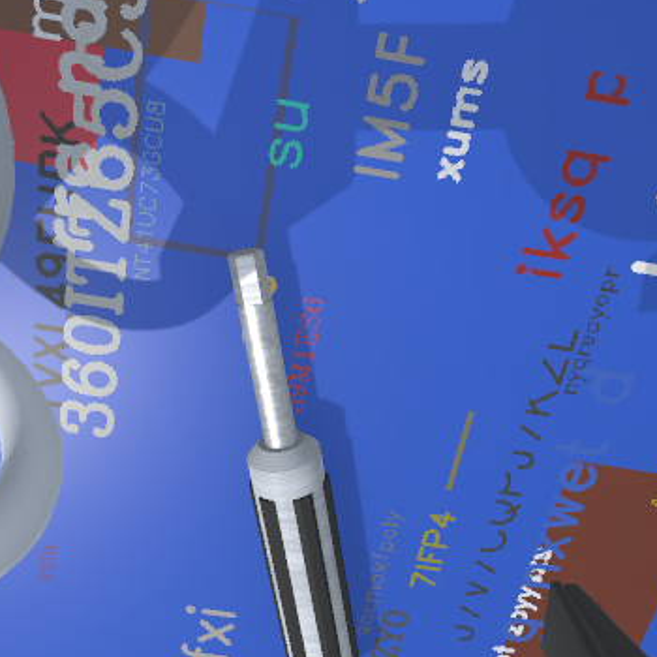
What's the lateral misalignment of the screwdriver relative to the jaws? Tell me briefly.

It's 0.4 in to the right.

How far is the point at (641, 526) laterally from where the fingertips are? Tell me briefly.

3.7 in to the right, roughly.

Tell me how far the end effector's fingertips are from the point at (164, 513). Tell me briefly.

Approximately 2.8 in.

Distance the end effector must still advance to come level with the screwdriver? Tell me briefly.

1.8 in in the pointing direction.

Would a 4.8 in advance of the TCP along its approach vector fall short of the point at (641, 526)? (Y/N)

N

